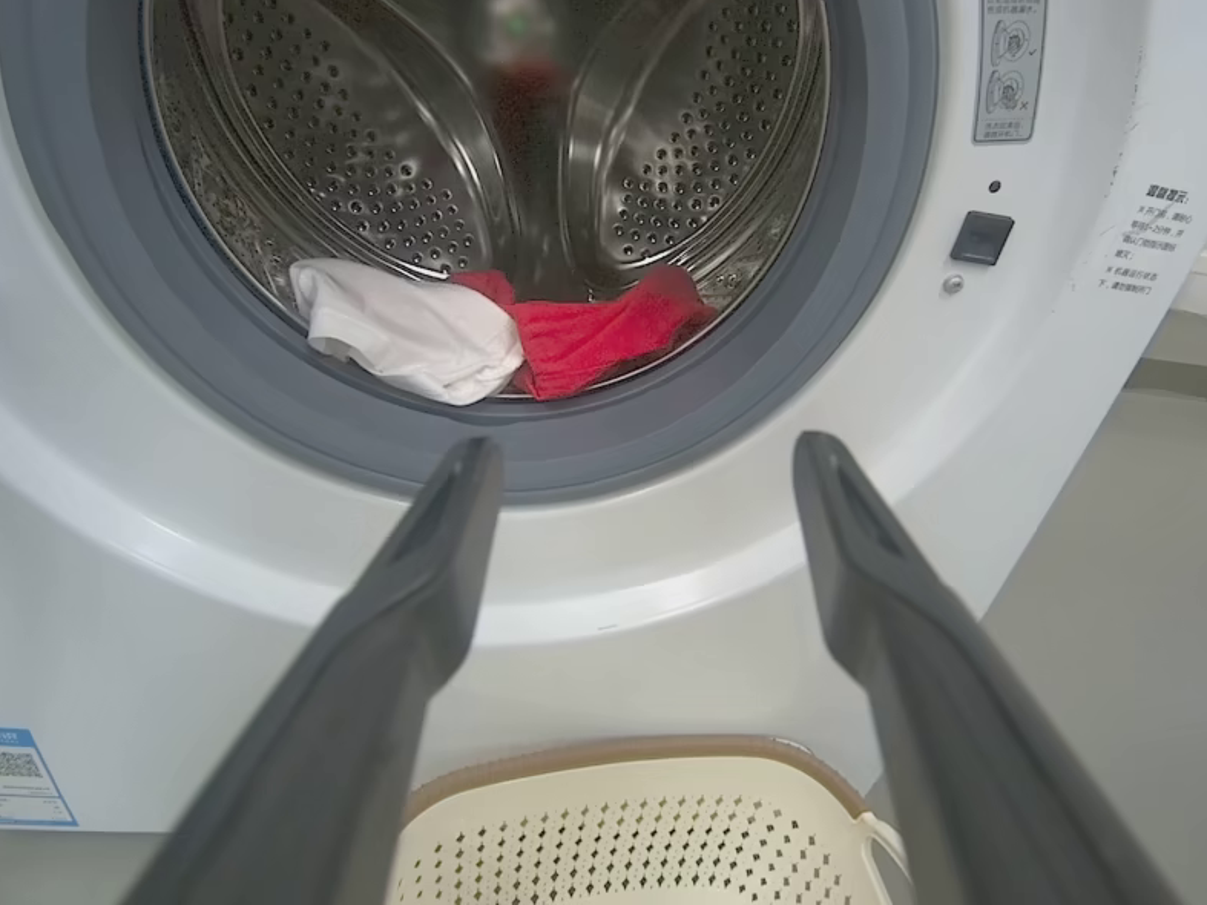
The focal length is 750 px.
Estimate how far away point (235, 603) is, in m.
0.37
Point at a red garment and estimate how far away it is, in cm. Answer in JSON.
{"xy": [586, 339], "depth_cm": 41.7}
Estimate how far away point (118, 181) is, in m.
0.28
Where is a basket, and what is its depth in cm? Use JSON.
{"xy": [695, 818], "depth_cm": 50.3}
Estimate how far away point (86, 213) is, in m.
0.28
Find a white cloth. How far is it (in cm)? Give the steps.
Pixel: (430, 335)
Edges: (295, 294), (519, 365)
Size in the image = √((519 - 295)² + (365 - 294)²) = 235 px
Real size ≈ 12.0 cm
Distance = focal length × real size / size in the image = 750 × 12.0 / 235 = 38.3 cm
